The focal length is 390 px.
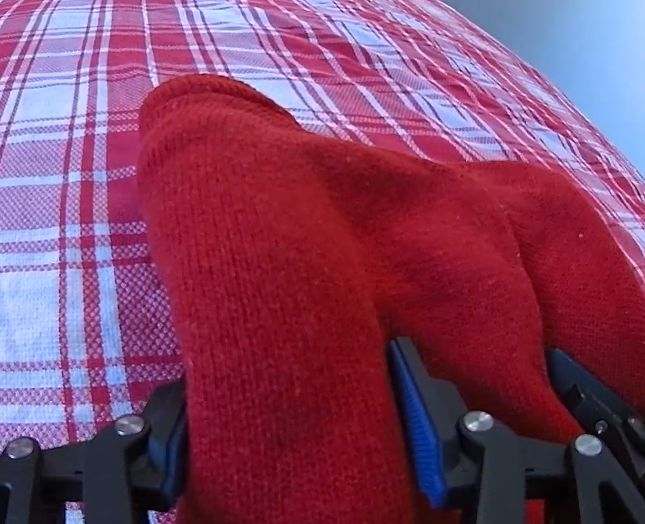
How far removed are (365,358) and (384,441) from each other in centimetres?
2.2

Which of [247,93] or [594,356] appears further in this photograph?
[247,93]

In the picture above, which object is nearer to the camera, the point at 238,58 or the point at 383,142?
the point at 383,142

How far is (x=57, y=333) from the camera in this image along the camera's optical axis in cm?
12.1

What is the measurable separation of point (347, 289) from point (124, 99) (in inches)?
8.26

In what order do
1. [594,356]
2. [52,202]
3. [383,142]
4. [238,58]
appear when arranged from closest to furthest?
[594,356]
[52,202]
[383,142]
[238,58]

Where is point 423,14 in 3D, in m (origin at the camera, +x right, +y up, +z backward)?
(0.201, 0.475, -0.624)

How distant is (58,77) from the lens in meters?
0.216

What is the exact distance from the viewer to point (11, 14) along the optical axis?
0.261 m

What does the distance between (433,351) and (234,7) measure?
0.424 m

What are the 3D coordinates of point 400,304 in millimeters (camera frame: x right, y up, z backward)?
(26, -14, -128)

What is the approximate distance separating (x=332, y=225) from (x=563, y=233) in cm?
10.8

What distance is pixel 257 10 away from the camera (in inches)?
14.75

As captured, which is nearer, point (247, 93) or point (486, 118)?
point (247, 93)

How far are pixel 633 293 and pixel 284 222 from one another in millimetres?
137

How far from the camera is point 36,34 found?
0.808 ft

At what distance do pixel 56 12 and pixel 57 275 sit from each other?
357mm

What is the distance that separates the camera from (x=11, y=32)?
23.9cm

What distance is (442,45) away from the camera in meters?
0.486

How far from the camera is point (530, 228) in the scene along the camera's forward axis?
0.504 feet

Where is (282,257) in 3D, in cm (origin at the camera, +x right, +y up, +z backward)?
(-1.0, 0.1, -10.0)

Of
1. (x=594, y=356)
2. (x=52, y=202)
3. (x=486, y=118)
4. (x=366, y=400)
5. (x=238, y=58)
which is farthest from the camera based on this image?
(x=486, y=118)

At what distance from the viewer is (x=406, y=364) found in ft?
0.332
